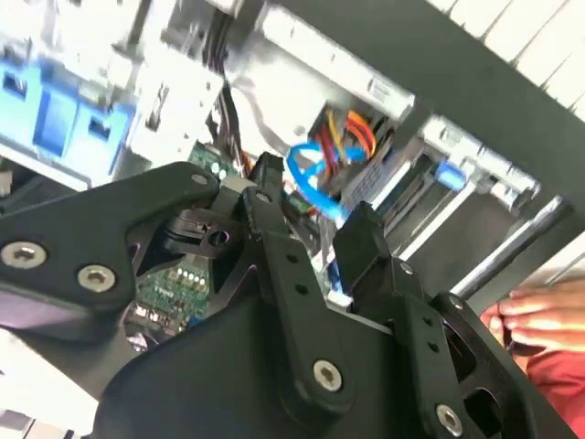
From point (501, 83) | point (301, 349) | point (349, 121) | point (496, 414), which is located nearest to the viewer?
point (301, 349)

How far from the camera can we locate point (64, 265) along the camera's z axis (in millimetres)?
62

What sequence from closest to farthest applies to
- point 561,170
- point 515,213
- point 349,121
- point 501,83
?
point 501,83 < point 561,170 < point 515,213 < point 349,121

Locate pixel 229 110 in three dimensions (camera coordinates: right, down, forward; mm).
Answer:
(-38, -68, 228)

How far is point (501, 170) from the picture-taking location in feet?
0.649

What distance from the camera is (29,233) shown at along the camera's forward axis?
0.210 feet

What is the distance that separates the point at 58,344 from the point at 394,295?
0.080 m

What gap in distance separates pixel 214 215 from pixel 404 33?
0.401 feet

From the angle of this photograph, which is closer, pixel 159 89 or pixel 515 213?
pixel 159 89

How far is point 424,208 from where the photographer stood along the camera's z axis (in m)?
0.229

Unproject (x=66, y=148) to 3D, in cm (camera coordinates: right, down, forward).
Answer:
(-12.2, -3.8, 19.6)

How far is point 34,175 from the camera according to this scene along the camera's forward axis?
1.126 ft

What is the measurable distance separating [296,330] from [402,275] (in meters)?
0.059

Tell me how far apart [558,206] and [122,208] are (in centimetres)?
23.1

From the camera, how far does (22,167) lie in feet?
1.087

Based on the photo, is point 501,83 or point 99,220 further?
point 501,83

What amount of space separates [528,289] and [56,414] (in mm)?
531

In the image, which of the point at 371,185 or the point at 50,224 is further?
the point at 371,185

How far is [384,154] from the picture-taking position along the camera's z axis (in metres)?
0.259

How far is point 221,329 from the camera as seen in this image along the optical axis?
2.73 inches

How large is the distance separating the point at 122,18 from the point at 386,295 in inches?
6.79

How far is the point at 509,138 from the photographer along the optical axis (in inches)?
7.20

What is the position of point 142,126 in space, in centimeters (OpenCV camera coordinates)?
(-8.1, -5.0, 19.6)
